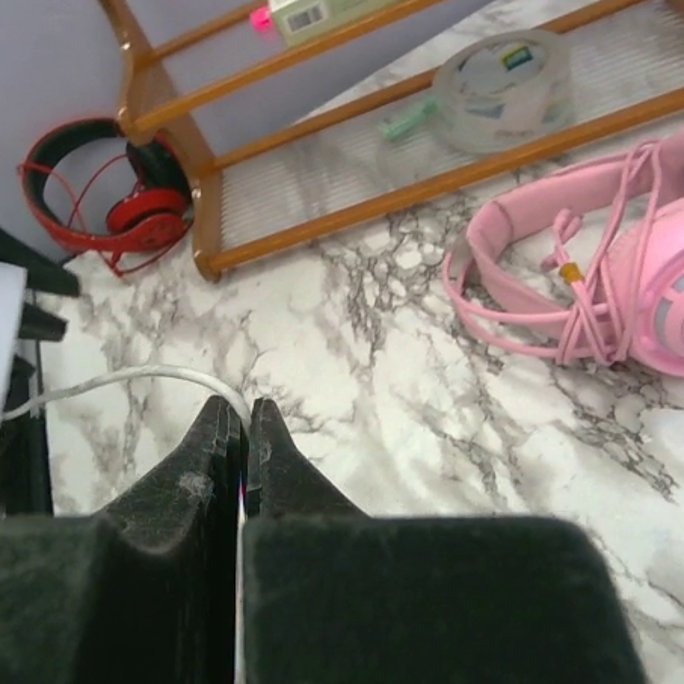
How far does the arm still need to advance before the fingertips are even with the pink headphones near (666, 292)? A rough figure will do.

About 13cm.

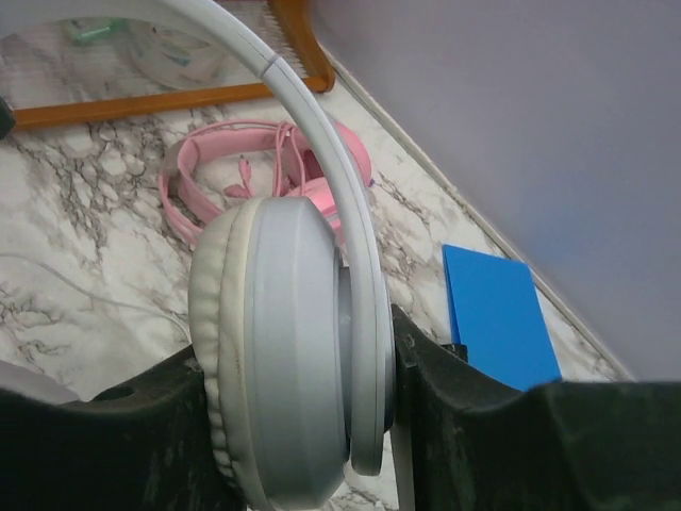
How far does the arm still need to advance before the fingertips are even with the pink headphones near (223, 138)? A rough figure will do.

About 31cm.

